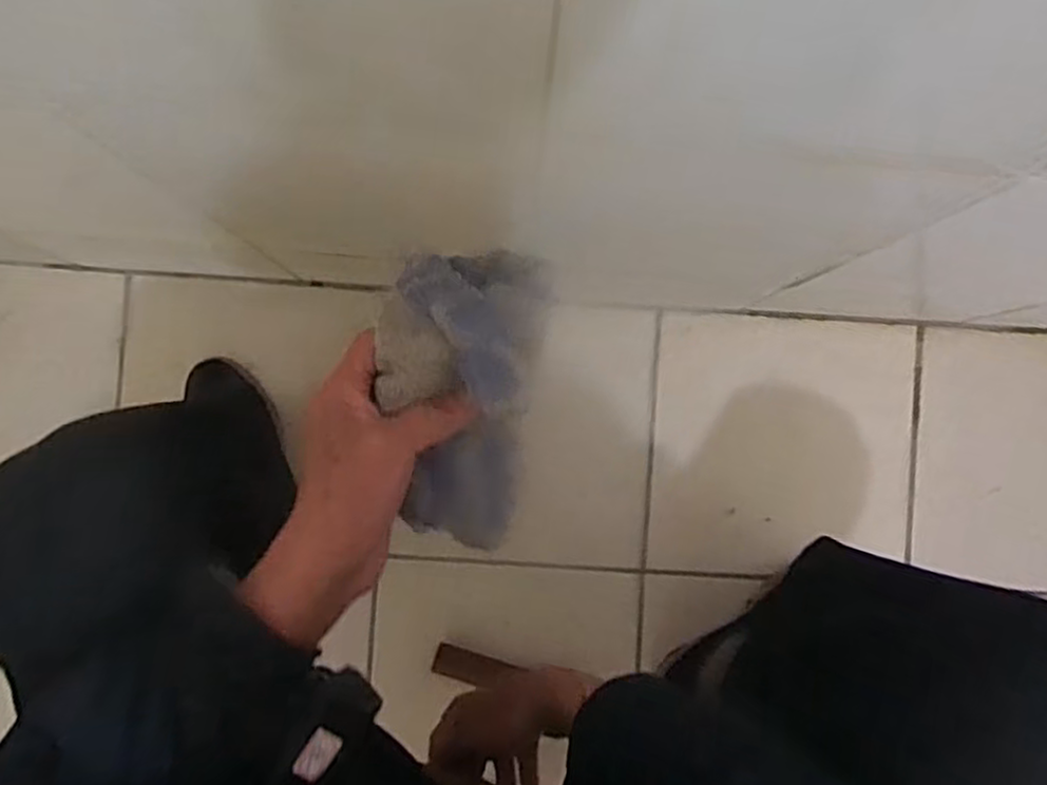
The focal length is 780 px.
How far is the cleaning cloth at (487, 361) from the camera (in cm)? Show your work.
Edge pixels: (506, 250), (459, 543)
True size ≈ 15.9 cm
Apparent size = √((506 - 459)² + (543 - 250)²) = 297 px
Distance from the camera = focal length · true size / apparent size = 780 · 15.9 / 297 = 41.8 cm
